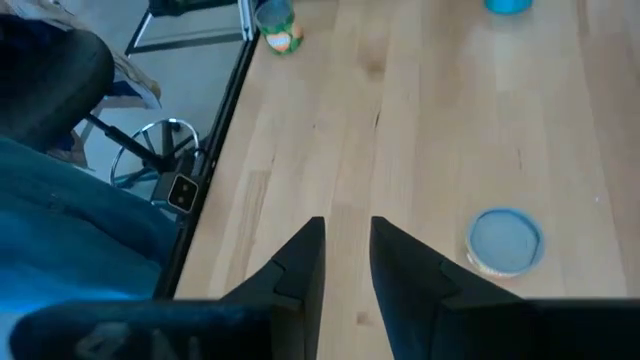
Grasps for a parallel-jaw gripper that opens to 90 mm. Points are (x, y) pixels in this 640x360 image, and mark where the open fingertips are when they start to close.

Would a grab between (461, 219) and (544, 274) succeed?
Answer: Yes

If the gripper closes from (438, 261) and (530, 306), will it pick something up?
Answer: No

